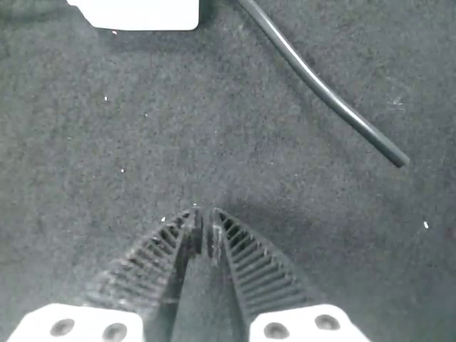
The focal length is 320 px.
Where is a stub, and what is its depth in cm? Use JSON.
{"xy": [112, 14], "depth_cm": 13.5}
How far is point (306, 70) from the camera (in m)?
0.129
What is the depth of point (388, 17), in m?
0.138
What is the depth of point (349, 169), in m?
0.136
